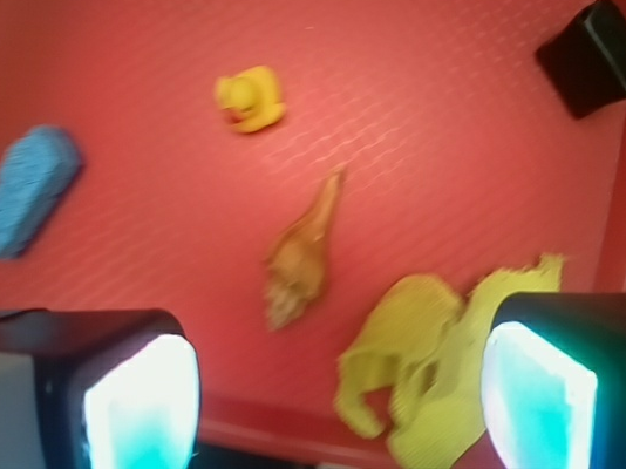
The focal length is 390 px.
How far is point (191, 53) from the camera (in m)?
0.21
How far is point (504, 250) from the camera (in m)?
0.21
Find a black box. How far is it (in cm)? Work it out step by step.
Position in the image: (596, 59)
Edges: (570, 22), (620, 100)
Size in the image = sqrt((620 - 570)**2 + (100 - 22)**2) = 93 px
True size ~ 4.4 cm
Distance = focal length * true size / size in the image = 390 * 4.4 / 93 = 18.5 cm
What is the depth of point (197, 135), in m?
0.21
